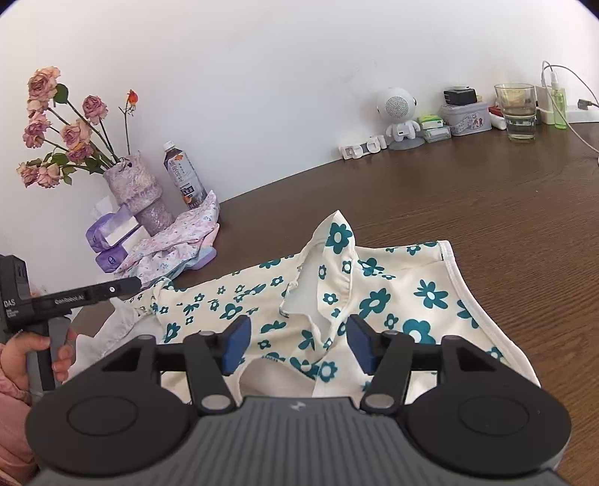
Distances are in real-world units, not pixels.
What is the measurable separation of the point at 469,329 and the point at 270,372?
0.151 metres

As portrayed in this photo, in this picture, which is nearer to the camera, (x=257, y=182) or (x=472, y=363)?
(x=472, y=363)

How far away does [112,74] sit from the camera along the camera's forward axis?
0.534m

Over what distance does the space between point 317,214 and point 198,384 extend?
38.8cm

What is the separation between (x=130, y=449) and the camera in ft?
0.117

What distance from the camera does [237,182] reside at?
27.51 inches

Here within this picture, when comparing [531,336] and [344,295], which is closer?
[531,336]

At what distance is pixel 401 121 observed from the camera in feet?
1.723

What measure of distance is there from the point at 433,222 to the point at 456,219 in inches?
1.11

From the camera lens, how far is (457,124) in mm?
482

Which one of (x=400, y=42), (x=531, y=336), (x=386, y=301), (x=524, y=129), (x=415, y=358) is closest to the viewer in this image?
(x=415, y=358)

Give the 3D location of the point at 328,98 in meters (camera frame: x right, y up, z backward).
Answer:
(0.066, 0.349, -0.565)

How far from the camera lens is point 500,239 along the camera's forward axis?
0.230 m

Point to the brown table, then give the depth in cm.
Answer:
[467, 209], 29.2 cm

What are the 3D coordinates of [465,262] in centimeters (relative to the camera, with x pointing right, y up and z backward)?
(15.6, -0.9, -23.0)

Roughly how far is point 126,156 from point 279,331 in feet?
2.124

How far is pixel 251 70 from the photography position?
541 millimetres

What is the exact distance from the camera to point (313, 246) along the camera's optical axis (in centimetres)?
31.0
